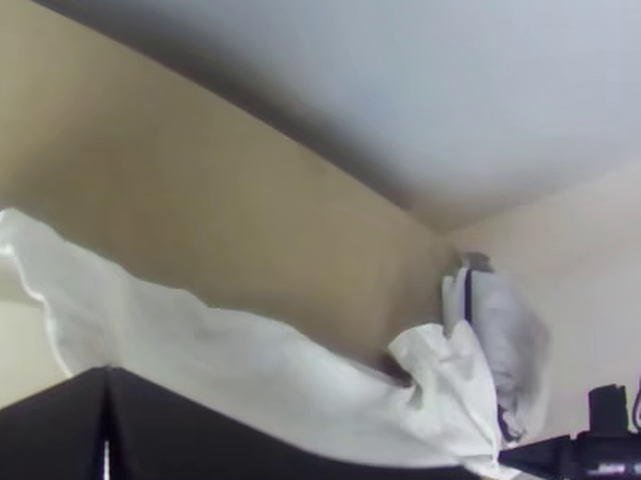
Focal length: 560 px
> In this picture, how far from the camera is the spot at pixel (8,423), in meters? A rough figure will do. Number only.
0.06
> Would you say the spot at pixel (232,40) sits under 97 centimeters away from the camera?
Yes
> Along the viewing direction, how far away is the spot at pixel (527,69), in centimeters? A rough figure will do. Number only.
78
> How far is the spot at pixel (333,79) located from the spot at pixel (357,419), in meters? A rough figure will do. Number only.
0.48
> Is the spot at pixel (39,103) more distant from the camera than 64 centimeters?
No
